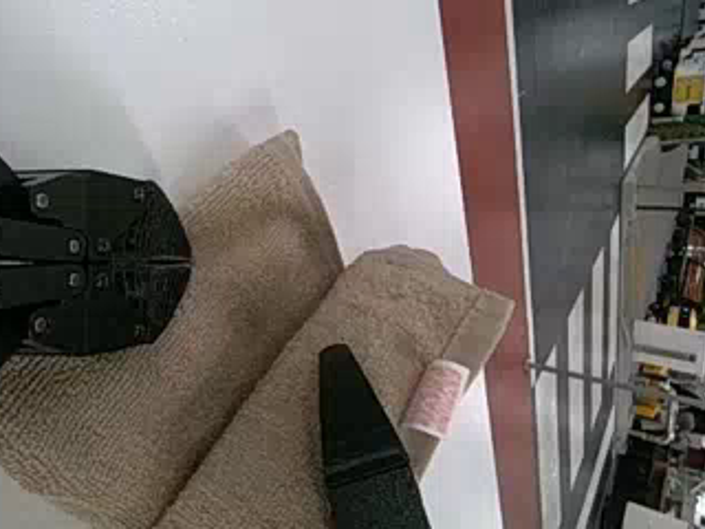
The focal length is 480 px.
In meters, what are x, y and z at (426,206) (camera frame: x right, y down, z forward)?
(0.059, -0.047, 0.386)

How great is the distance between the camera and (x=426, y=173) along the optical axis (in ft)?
1.246

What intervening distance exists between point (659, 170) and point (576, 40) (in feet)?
16.756

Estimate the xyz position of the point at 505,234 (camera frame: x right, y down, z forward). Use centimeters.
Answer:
(92.7, -18.1, 290.2)

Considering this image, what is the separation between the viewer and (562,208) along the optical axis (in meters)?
3.884

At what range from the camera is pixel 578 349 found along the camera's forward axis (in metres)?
4.755

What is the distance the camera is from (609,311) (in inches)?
230.36

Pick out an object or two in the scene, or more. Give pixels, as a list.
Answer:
- pale label [439, 397]

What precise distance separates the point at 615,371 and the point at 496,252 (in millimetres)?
4929

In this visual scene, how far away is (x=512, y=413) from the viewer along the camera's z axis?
3369mm

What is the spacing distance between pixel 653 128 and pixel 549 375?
5478mm

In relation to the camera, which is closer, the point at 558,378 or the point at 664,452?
the point at 558,378

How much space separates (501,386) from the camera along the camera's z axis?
3134 millimetres

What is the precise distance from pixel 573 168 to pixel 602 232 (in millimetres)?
1527

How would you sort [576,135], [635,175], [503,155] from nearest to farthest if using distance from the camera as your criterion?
[503,155], [576,135], [635,175]

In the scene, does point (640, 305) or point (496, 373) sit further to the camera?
point (640, 305)

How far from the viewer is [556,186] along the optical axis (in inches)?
144.42

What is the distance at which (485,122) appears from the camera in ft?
8.236
